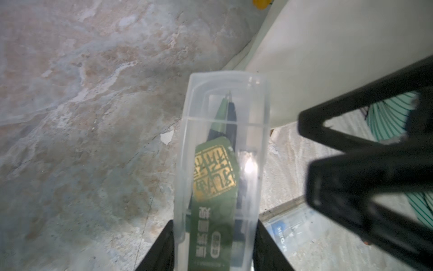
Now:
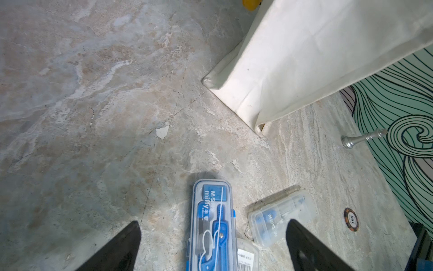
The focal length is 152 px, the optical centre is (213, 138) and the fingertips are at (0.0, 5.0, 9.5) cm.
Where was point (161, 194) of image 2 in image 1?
[164, 203]
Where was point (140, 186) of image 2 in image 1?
[142, 194]
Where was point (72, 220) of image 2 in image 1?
[71, 231]
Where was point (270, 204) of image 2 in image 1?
[279, 215]
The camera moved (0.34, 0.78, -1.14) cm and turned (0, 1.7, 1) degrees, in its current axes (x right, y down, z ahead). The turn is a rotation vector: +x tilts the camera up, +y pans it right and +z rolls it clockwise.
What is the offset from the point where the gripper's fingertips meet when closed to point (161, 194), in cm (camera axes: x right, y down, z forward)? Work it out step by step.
In image 1: (164, 203)
Lens distortion: small
Corrected for the turn = (164, 203) rotated by (0, -1.7, -1) degrees = (160, 205)
Disparity in y = 205 - 194 = 11 px
Pixels from centre = 205 - 138 = 67 px
Depth = (focal length · move down - pixels from centre · move ahead) / disparity = (152 · 0.78 - 67 · (-1.14)) / 11 = (118.56 - (-76.38)) / 11 = 194.94 / 11 = 17.7 cm
Right of the camera ≈ -6.1 cm
Down from the camera ≈ 6.1 cm
From the fingertips = (right, down, depth) - fingertips = (-6.1, 6.1, 17.7) - (0.0, 5.0, 9.5) = (-6.1, 1.1, 8.2) cm
Would closing now pinch that exact spot? no
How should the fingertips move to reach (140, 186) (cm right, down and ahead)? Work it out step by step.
In image 1: (142, 194)
Lens distortion: small
Corrected for the turn = (142, 194) rotated by (0, -1.7, -1) degrees = (137, 196)
Disparity in y = 196 - 186 = 10 px
Pixels from centre = 196 - 138 = 58 px
Depth = (focal length · move down - pixels from centre · move ahead) / disparity = (152 · 0.78 - 58 · (-1.14)) / 10 = (118.56 - (-66.12)) / 10 = 184.68 / 10 = 18.5 cm
Right of the camera ≈ -8.9 cm
Down from the camera ≈ 5.4 cm
From the fingertips = (right, down, depth) - fingertips = (-8.9, 5.4, 18.5) - (0.0, 5.0, 9.5) = (-8.9, 0.4, 9.0) cm
Would closing now pinch that exact spot? no
